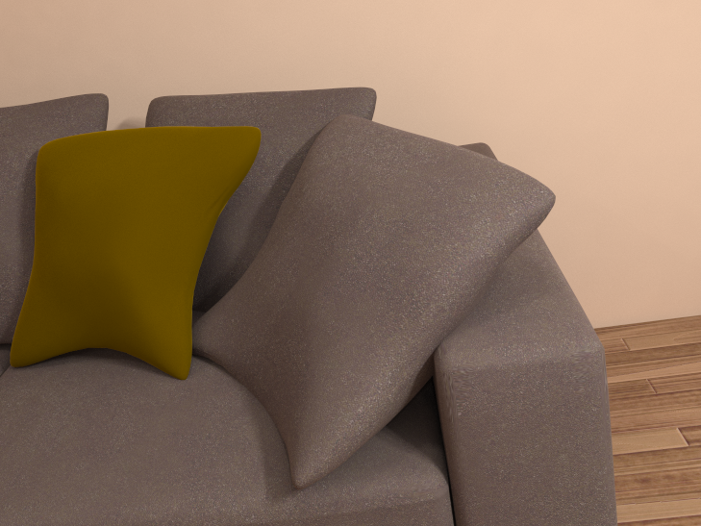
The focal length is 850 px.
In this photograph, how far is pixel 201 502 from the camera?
1445 mm

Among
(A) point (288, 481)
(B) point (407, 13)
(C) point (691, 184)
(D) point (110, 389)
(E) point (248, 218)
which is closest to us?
(A) point (288, 481)

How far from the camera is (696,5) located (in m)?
2.51

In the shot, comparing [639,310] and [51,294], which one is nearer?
[51,294]

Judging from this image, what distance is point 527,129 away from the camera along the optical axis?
2.66 m

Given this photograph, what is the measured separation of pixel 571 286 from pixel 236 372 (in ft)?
4.88

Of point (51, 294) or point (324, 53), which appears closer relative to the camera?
point (51, 294)

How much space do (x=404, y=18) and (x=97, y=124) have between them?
3.16ft

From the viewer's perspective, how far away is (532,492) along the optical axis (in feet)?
4.64

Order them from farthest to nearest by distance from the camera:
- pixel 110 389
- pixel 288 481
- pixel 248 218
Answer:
pixel 248 218
pixel 110 389
pixel 288 481

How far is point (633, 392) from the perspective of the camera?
2.53 metres

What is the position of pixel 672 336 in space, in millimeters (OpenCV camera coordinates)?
(1026, 231, 2793)

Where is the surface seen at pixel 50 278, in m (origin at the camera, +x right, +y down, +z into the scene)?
(-0.67, 0.03, 1.88)

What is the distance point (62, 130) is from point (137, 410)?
33.6 inches

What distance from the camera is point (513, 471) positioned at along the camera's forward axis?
1399 millimetres

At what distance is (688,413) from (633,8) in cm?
116

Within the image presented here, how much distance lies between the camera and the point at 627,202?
2744 millimetres

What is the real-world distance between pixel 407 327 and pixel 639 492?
3.53 ft

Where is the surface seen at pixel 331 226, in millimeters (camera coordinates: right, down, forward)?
(-35, -67, 1554)

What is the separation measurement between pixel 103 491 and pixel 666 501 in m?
1.34

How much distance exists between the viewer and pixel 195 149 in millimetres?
1809

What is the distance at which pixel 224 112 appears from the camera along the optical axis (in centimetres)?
211

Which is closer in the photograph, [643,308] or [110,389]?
[110,389]
